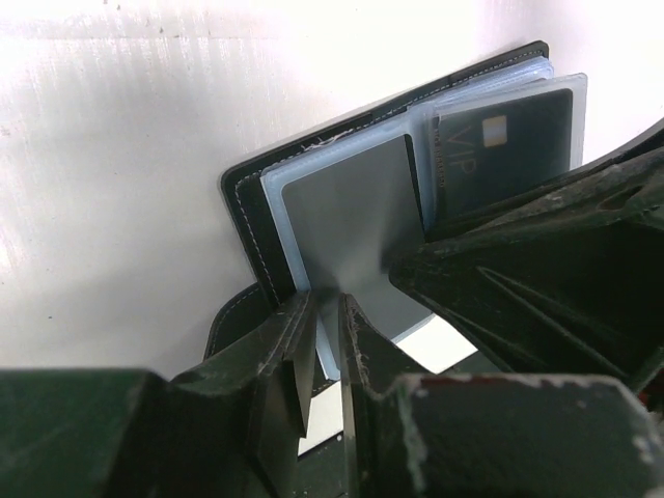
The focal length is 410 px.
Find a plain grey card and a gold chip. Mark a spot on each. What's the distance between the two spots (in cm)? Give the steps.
Plain grey card: pixel (348, 213), depth: about 14.5 cm
Gold chip: pixel (495, 131), depth: about 15.3 cm
Gap across the image: about 6.4 cm
Depth gap = 15.3 - 14.5 = 0.8 cm
Straight-line distance = sqrt(gap across the image^2 + depth gap^2) = sqrt(6.4^2 + 0.8^2) = 6.4 cm
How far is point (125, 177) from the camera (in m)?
0.109
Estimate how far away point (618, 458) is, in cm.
2.9
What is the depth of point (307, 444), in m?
0.185
